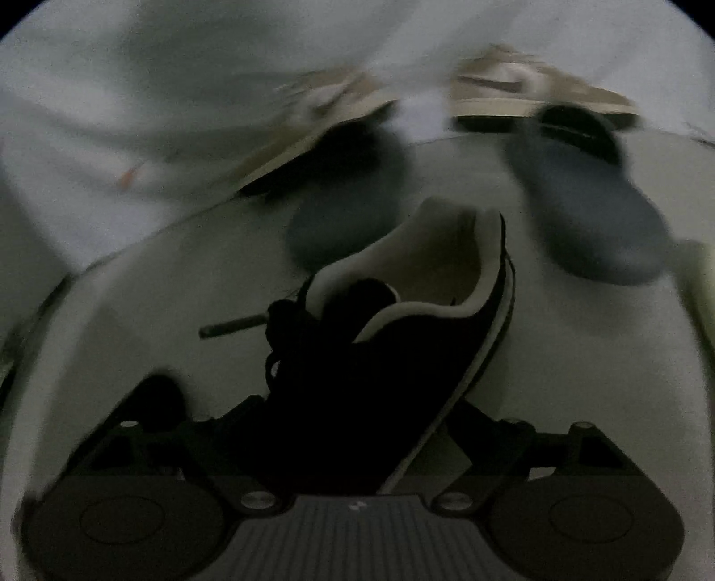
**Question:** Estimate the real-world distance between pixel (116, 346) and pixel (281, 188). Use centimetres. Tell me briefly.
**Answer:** About 33.9 centimeters.

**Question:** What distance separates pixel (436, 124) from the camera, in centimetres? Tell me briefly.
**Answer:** Somewhere near 41.1 centimeters.

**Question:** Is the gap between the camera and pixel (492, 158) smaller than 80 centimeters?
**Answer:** yes

